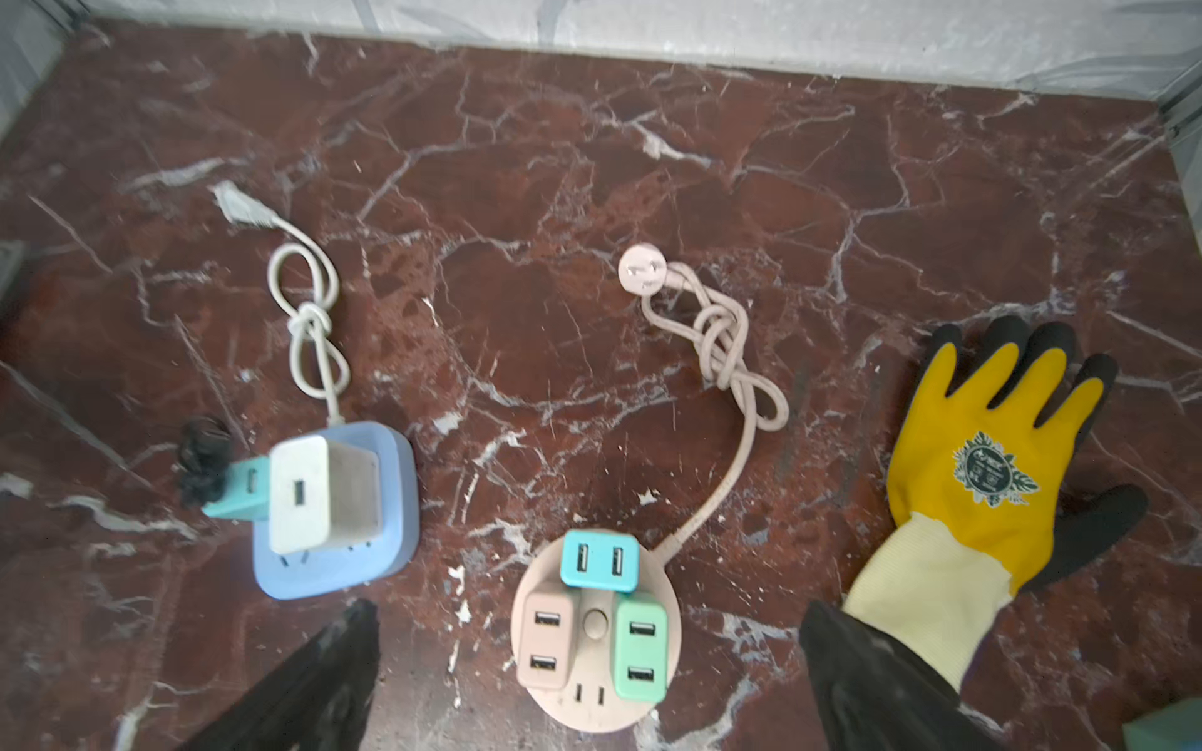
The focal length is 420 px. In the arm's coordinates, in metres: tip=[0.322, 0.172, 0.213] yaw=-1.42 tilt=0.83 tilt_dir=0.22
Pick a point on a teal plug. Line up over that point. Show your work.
Teal plug: pixel (598, 559)
Going straight down, the gripper lands at: (607, 580)
Gap right in the picture ≈ -0.005 m
Gap up in the picture ≈ 0.009 m
Picture right, in the arm's axes = (cos(yaw), sin(yaw)) = (cos(-1.42), sin(-1.42)) = (0.150, -0.989)
Picture up, in the arm's axes = (-sin(yaw), cos(yaw)) = (0.989, 0.150)
Move = gap right × picture right + gap up × picture up = -0.005 × (0.150, -0.989) + 0.009 × (0.989, 0.150) = (0.008, 0.006) m
New position = tip + move = (0.322, 0.172) + (0.008, 0.006) = (0.330, 0.178) m
Distance to move = √(0.008² + 0.006²) = 0.010 m
Lined up before the move (within 0.02 m)? 0.010 < 0.02, so yes
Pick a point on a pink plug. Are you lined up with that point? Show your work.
Pink plug: pixel (544, 641)
Going straight down, the gripper lands at: (607, 580)
Gap right in the picture ≈ -0.031 m
Gap up in the picture ≈ -0.027 m
Picture right, in the arm's axes = (cos(yaw), sin(yaw)) = (cos(-1.42), sin(-1.42)) = (0.150, -0.989)
Picture up, in the arm's axes = (-sin(yaw), cos(yaw)) = (0.989, 0.150)
Move = gap right × picture right + gap up × picture up = -0.031 × (0.150, -0.989) + (-0.027) × (0.989, 0.150) = (-0.031, 0.027) m
New position = tip + move = (0.322, 0.172) + (-0.031, 0.027) = (0.291, 0.199) m
Distance to move = √((-0.031)² + 0.027²) = 0.041 m
Lined up (within 0.02 m)? 0.041 ≥ 0.02, so no
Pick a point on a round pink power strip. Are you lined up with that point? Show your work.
Round pink power strip: pixel (590, 705)
Going straight down, the gripper lands at: (607, 580)
Gap right in the picture ≈ -0.012 m
Gap up in the picture ≈ -0.064 m
Picture right, in the arm's axes = (cos(yaw), sin(yaw)) = (cos(-1.42), sin(-1.42)) = (0.150, -0.989)
Picture up, in the arm's axes = (-sin(yaw), cos(yaw)) = (0.989, 0.150)
Move = gap right × picture right + gap up × picture up = -0.012 × (0.150, -0.989) + (-0.064) × (0.989, 0.150) = (-0.065, 0.002) m
New position = tip + move = (0.322, 0.172) + (-0.065, 0.002) = (0.257, 0.174) m
Distance to move = √((-0.065)² + 0.002²) = 0.065 m
Lined up (within 0.02 m)? 0.065 ≥ 0.02, so no
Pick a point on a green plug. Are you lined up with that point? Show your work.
Green plug: pixel (641, 649)
Going straight down, the gripper lands at: (607, 580)
Gap right in the picture ≈ 0.016 m
Gap up in the picture ≈ -0.029 m
Picture right, in the arm's axes = (cos(yaw), sin(yaw)) = (cos(-1.42), sin(-1.42)) = (0.150, -0.989)
Picture up, in the arm's axes = (-sin(yaw), cos(yaw)) = (0.989, 0.150)
Move = gap right × picture right + gap up × picture up = 0.016 × (0.150, -0.989) + (-0.029) × (0.989, 0.150) = (-0.026, -0.020) m
New position = tip + move = (0.322, 0.172) + (-0.026, -0.020) = (0.296, 0.152) m
Distance to move = √((-0.026)² + (-0.020)²) = 0.033 m
Lined up (within 0.02 m)? 0.033 ≥ 0.02, so no
